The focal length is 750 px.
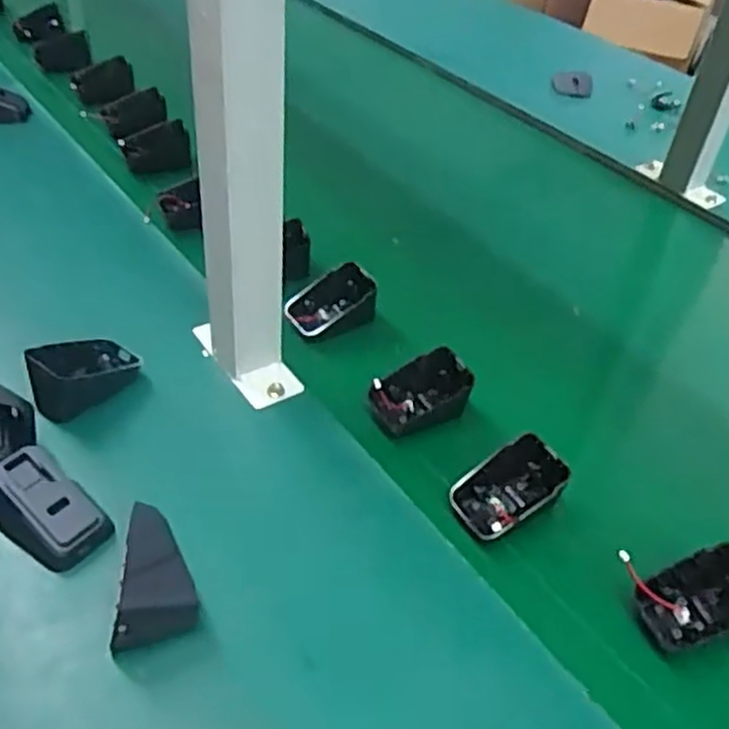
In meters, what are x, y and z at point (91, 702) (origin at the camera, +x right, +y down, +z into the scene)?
(-0.134, 0.166, 0.378)

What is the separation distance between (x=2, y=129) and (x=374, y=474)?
1.846ft

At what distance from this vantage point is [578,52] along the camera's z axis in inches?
44.00

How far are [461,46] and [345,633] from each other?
1.05 meters

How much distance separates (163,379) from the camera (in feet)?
1.84

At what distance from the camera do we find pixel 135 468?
50.8cm

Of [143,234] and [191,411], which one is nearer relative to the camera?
[191,411]

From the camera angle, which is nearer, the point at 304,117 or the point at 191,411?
the point at 191,411

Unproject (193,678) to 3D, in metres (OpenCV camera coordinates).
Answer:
(-0.088, 0.162, 0.394)

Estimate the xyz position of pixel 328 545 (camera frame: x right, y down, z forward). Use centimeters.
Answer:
(-2.2, 11.4, 47.6)

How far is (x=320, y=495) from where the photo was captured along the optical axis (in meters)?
0.51

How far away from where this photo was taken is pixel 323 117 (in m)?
1.02

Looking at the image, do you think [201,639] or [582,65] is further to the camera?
[582,65]

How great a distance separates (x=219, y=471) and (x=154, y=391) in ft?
0.28

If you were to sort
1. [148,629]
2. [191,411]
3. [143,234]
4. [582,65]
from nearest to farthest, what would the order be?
[148,629] → [191,411] → [143,234] → [582,65]

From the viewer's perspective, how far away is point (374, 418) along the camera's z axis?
21.61 inches

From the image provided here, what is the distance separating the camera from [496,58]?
3.790ft

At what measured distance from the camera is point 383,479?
516mm

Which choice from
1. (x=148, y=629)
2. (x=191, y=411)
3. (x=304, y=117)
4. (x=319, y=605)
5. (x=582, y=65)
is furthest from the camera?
(x=582, y=65)

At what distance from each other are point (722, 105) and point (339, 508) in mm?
613

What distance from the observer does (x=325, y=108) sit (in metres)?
1.03

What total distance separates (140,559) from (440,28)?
3.820ft

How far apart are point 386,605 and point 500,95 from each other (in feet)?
2.79
